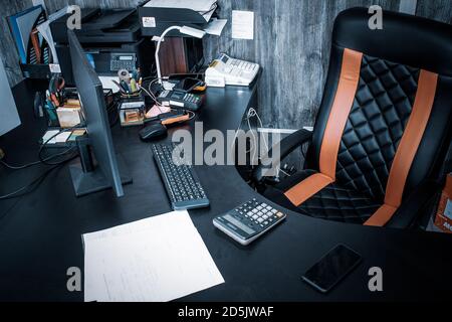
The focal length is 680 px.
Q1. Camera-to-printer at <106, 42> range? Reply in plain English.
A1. It's about 7.4 feet away.

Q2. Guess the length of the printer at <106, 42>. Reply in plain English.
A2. 1.1 feet, roughly.

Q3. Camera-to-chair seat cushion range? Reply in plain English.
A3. I'd estimate 6.5 feet.

